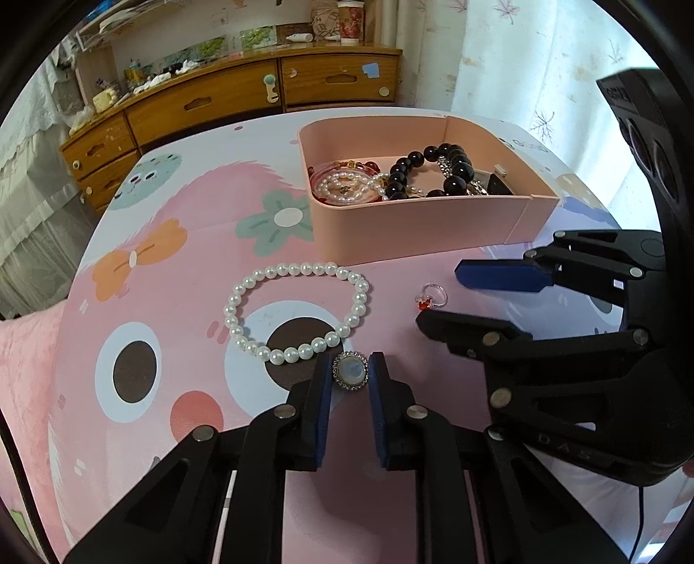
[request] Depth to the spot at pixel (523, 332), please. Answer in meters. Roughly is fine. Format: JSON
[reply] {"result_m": 0.09}
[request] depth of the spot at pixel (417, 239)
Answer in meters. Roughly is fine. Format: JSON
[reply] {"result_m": 0.15}
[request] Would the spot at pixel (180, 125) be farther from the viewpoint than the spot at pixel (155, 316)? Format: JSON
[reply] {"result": true}
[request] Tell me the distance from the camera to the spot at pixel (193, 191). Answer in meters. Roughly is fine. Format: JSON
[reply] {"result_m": 0.21}
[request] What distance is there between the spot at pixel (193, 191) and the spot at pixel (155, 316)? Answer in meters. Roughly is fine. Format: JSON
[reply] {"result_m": 0.13}
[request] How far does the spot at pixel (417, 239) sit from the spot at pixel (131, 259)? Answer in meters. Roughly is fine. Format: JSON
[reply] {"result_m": 0.22}
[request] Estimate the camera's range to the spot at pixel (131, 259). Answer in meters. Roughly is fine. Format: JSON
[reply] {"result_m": 0.17}
